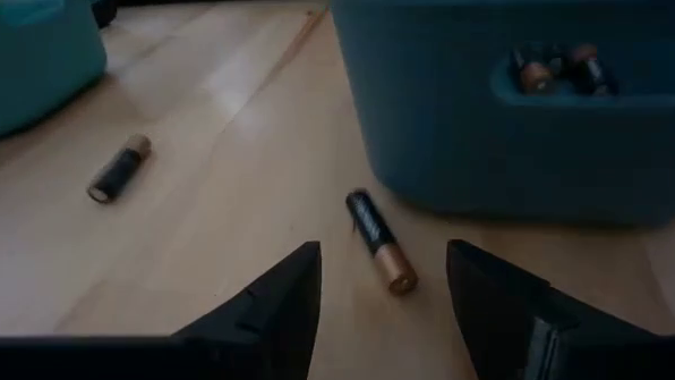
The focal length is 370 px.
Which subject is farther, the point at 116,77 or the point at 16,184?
the point at 116,77

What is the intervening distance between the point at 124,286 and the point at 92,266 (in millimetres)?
20

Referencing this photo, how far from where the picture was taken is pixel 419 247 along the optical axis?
129mm

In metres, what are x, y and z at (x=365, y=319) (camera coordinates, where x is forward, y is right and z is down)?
(0.110, 0.008, 0.039)

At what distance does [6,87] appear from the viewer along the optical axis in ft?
0.70

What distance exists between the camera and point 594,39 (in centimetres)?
7.7

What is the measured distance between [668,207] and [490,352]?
82mm

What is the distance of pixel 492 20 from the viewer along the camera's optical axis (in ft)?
0.26

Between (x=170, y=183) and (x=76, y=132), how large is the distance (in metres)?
0.10

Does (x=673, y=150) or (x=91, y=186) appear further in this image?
(x=91, y=186)

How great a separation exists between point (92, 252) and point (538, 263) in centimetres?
16.4

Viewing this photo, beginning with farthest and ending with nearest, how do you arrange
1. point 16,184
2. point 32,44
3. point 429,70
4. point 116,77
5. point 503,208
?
point 116,77
point 32,44
point 16,184
point 503,208
point 429,70

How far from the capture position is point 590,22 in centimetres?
7.5

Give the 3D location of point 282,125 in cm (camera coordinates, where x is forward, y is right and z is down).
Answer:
(20.3, -3.0, -3.6)

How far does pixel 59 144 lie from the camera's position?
0.21 metres

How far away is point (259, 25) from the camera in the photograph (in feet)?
1.15

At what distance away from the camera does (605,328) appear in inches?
2.24

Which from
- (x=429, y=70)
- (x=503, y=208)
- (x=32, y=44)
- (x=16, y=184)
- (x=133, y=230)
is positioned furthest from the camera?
(x=32, y=44)

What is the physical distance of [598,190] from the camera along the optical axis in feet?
0.36

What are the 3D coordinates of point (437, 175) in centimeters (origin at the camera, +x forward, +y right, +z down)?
(12.1, 3.3, -0.5)

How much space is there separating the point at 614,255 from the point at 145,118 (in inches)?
9.66

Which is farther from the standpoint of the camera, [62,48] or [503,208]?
[62,48]

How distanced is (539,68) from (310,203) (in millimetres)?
148
